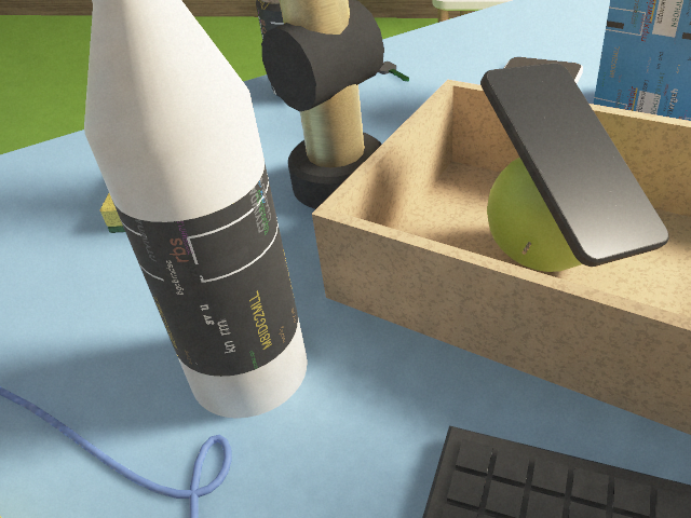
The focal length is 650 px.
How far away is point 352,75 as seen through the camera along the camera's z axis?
47.4 cm

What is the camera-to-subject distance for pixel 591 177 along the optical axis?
390mm

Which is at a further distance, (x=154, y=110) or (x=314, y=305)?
(x=314, y=305)

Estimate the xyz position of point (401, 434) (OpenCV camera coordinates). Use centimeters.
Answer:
(3.2, 10.0, 36.9)

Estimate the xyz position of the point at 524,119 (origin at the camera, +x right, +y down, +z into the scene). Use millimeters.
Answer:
(110, -86, 398)

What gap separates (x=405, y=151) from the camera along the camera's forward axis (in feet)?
1.580

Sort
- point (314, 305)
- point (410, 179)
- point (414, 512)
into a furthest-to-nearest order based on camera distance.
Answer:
point (410, 179)
point (314, 305)
point (414, 512)

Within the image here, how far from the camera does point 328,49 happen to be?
1.481ft

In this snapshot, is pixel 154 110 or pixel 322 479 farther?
pixel 322 479

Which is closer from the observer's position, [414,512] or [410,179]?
[414,512]

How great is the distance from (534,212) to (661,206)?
149 mm

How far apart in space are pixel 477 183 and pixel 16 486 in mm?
394

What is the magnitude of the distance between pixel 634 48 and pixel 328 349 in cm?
37.6

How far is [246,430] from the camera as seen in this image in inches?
15.03

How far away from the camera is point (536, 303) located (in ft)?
1.158

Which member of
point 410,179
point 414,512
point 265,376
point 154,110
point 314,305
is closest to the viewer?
point 154,110

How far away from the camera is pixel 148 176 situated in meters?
0.275

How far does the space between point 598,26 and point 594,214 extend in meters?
0.478

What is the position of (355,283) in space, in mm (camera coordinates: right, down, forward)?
(7, 16, 430)

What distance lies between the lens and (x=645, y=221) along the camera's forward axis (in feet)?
1.262

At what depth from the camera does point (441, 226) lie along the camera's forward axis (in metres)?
0.502

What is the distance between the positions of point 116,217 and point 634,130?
0.407 m

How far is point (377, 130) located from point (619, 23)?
230 mm
